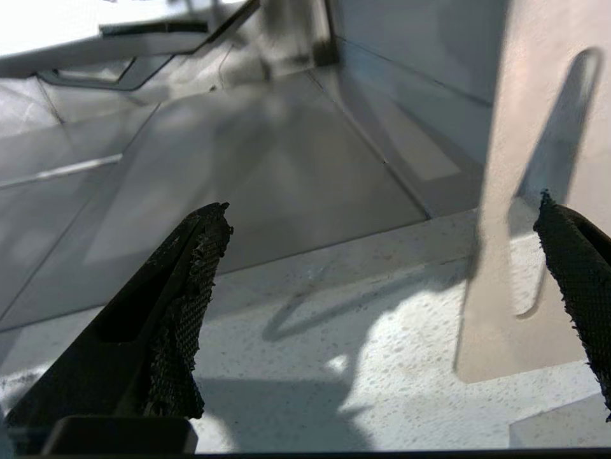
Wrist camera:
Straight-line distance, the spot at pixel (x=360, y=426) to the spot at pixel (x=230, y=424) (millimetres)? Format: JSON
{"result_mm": 83}
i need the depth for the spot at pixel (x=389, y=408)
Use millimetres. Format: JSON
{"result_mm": 260}
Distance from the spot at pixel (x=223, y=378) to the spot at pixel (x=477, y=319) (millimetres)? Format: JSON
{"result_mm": 149}
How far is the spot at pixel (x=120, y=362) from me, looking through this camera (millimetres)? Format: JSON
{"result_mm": 73}
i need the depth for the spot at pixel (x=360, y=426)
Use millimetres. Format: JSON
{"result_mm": 264}
